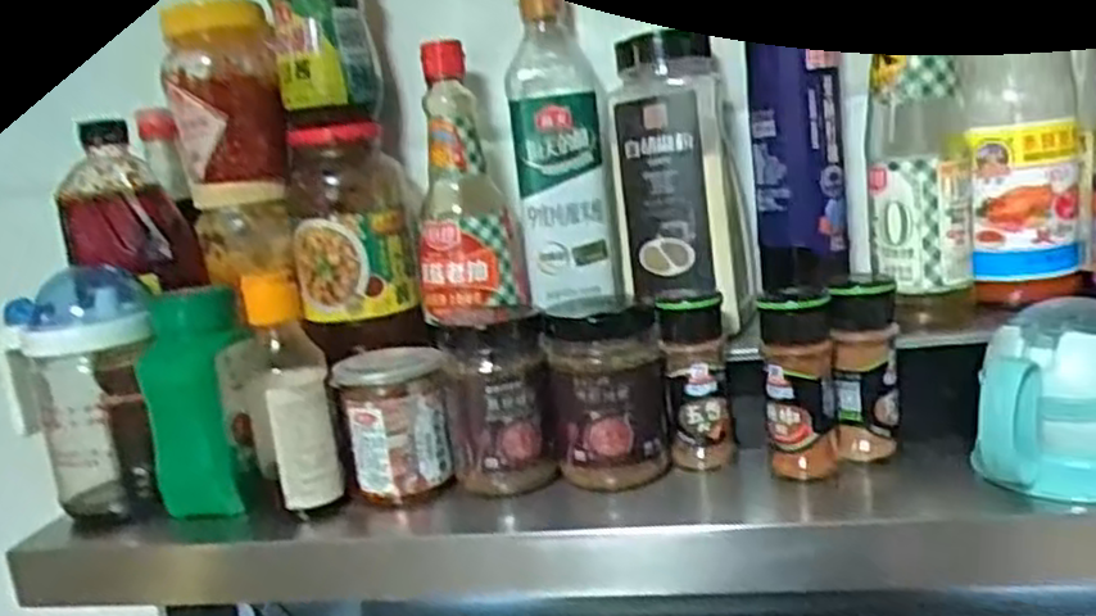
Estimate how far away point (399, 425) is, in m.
0.55
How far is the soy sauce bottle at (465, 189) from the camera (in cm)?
63.9
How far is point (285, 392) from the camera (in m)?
0.53
